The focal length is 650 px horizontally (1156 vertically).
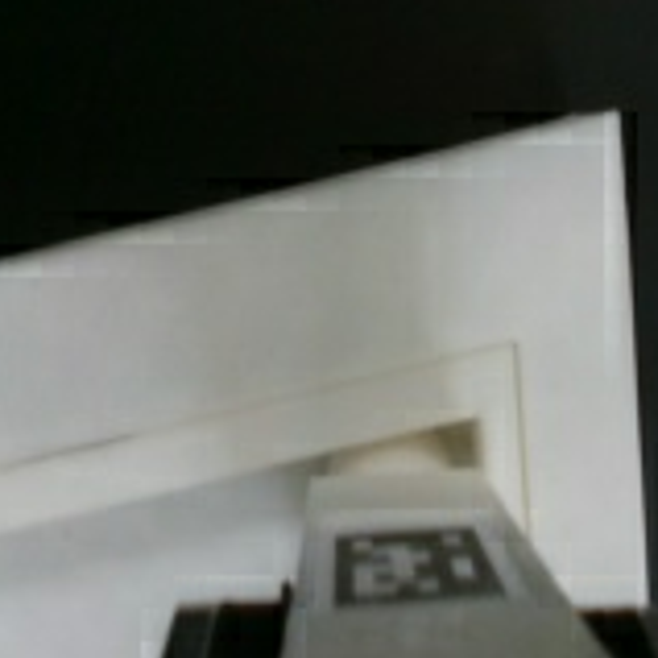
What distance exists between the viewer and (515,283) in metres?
0.112

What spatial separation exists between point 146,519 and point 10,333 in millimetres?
41

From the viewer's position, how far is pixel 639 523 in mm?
114

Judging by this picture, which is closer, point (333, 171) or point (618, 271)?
point (618, 271)

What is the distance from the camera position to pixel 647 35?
13.4cm

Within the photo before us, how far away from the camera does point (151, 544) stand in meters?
0.151

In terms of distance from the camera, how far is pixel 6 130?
5.70 inches

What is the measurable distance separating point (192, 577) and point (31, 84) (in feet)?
0.226

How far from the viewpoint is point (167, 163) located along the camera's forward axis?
0.143 m

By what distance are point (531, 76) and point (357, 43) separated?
37mm

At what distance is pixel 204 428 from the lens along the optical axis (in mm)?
120

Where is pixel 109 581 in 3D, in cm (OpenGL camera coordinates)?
(-4.9, -3.2, -15.2)

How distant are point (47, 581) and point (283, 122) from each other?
0.079 metres

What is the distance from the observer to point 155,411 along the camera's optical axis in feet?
0.395

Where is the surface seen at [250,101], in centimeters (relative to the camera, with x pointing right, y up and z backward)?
(-1.7, 2.7, -14.1)

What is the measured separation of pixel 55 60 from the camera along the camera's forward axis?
0.143m

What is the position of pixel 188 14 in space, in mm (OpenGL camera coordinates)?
(-30, 37, -140)

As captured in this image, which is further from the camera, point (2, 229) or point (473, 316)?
point (2, 229)

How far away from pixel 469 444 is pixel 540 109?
47mm

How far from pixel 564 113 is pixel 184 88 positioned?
8.1cm

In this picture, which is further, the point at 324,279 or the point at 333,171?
the point at 333,171
